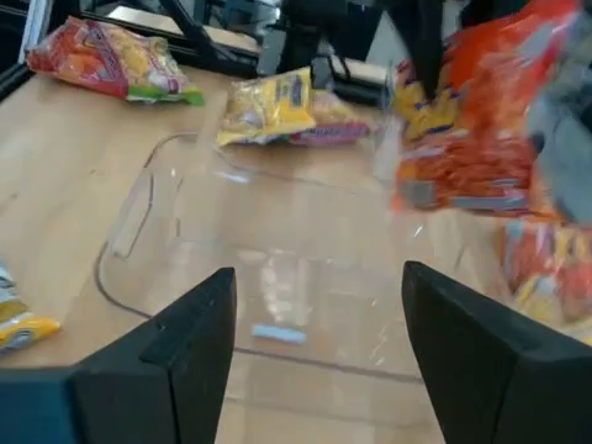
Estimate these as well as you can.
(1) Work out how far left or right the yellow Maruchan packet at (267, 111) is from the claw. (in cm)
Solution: For the yellow Maruchan packet at (267, 111): 2.3 centimeters left.
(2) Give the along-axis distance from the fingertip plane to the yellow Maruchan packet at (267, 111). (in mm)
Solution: 396 millimeters or so.
